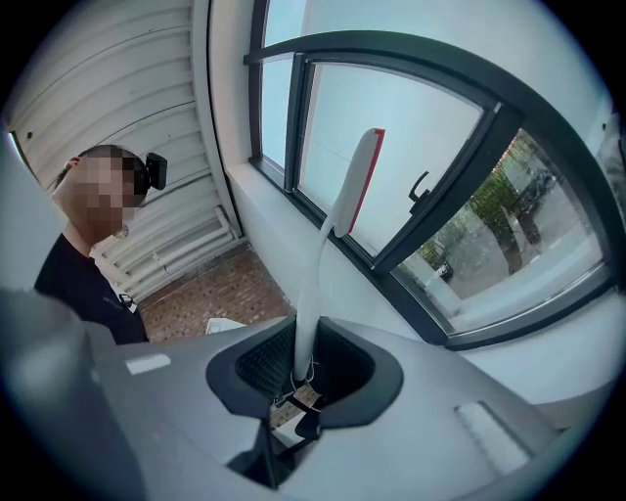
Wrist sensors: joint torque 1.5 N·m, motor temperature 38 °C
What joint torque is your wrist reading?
1.5 N·m

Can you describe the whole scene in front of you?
A person in a dark top stands on the left, near a pale ribbed wall or ceiling and a brown floor. A long white object with a red edge sticks up in the middle, above the grey and black gripper. On the right, a dark-framed window shows some greenery outside.

How far is the spot at [214, 307] located from the point near [359, 181]?
I get 1.91 meters.

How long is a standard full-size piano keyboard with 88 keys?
A standard 88-key piano keyboard is about 1.2 metres long.

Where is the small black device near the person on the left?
It is on the front of the person's head.

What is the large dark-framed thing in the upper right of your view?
A window

